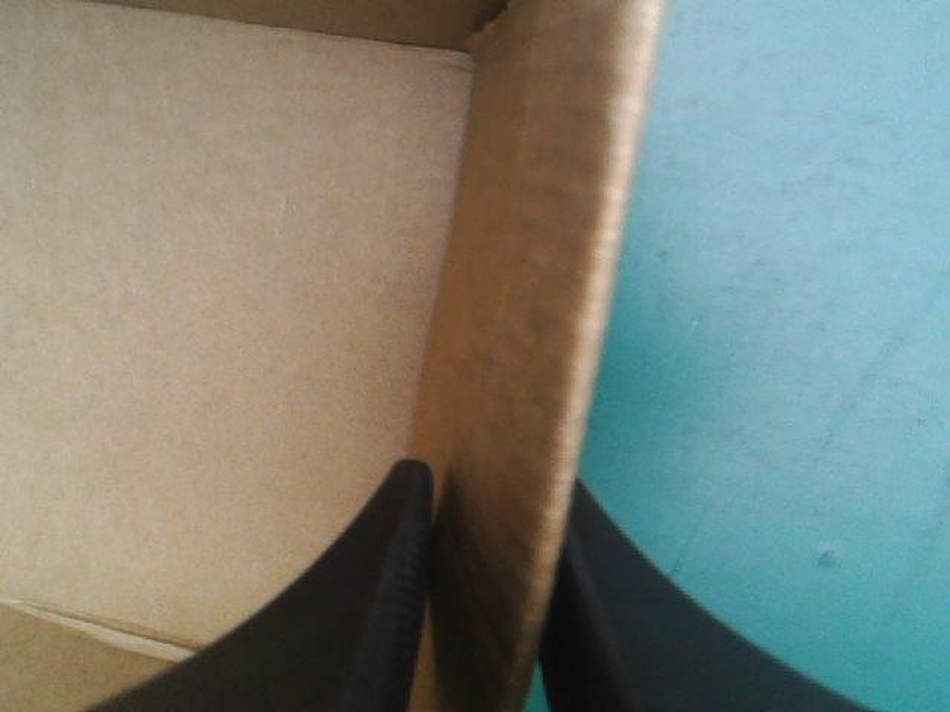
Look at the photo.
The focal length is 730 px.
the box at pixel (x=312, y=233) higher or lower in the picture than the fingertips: Higher.
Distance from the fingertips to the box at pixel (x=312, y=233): 9.7 centimetres.
